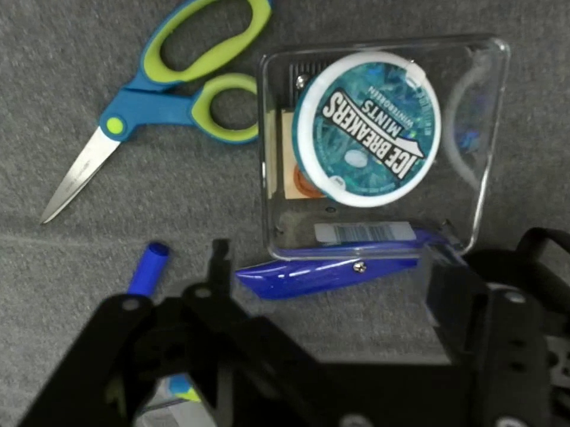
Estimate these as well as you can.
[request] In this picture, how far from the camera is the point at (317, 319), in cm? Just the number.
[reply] 33.4
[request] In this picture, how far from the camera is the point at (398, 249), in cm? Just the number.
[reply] 27.3
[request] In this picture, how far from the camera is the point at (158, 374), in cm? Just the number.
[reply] 11.3
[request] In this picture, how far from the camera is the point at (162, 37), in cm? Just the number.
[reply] 23.6
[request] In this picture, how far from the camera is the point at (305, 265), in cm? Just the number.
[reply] 29.3
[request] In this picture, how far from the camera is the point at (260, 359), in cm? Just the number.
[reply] 8.6
